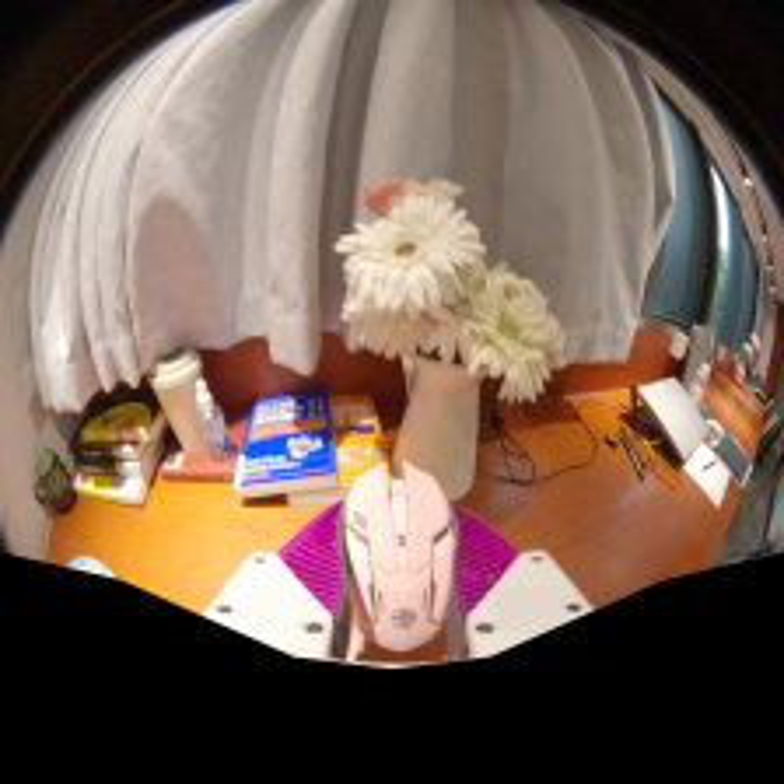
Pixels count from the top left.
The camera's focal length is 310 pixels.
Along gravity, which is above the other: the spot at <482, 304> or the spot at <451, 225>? the spot at <451, 225>
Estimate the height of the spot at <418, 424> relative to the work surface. approx. 118 millimetres
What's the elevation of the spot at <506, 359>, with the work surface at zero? approx. 252 millimetres
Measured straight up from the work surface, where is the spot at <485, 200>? approx. 401 millimetres
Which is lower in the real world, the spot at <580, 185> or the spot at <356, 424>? the spot at <356, 424>
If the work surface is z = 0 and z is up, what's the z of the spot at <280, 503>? approx. 0 millimetres
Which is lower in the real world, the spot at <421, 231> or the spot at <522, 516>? the spot at <522, 516>
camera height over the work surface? approx. 352 millimetres
